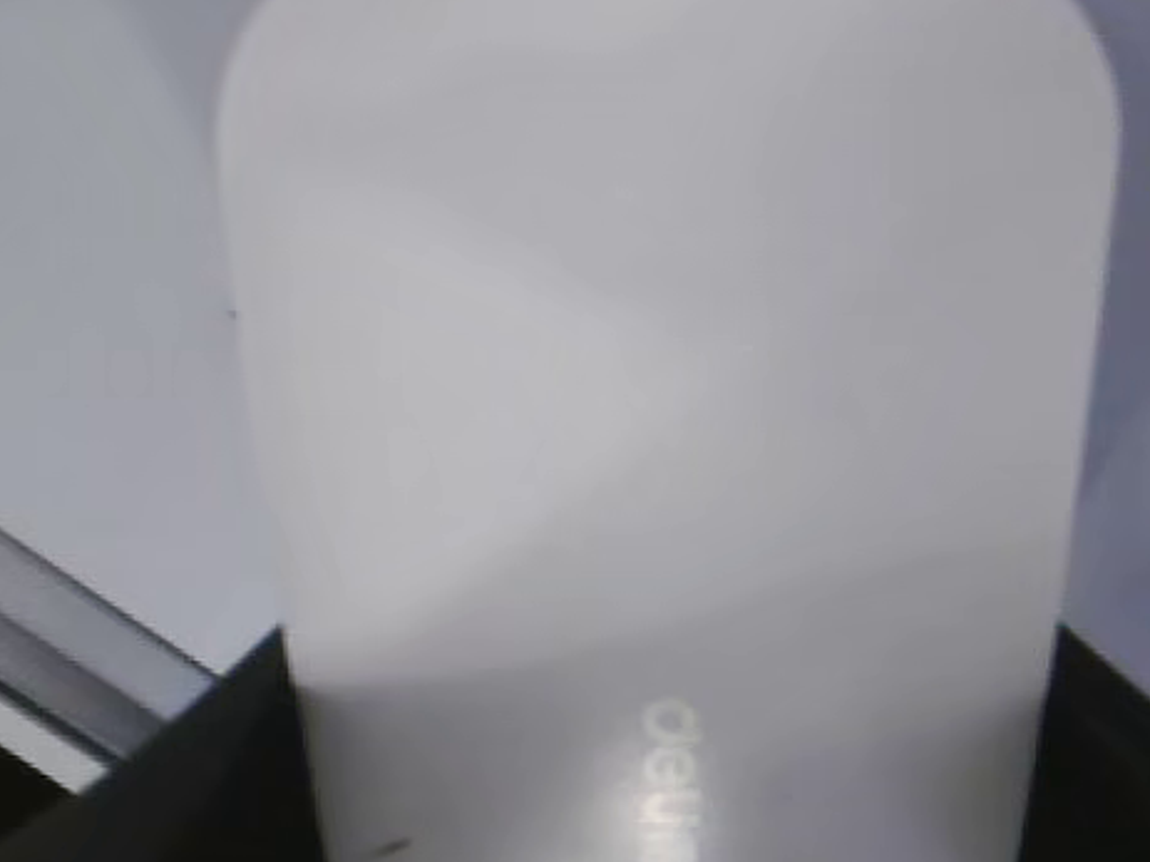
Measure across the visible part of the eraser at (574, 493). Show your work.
True size: about 6.0 cm
Endpoints: (267, 493), (1074, 493)
Apparent size = 1074 - 267 = 807 px
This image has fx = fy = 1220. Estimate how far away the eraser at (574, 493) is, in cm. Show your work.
Depth = focal length * true size / apparent size = 1220 * 6.0 / 807 = 9.1 cm
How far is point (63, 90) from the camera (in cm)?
12.2
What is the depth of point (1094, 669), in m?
0.099
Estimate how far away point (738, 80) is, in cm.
8.0
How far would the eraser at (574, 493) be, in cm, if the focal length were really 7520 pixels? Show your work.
Depth = focal length * true size / apparent size = 7520 * 6.0 / 807 = 55.9 cm
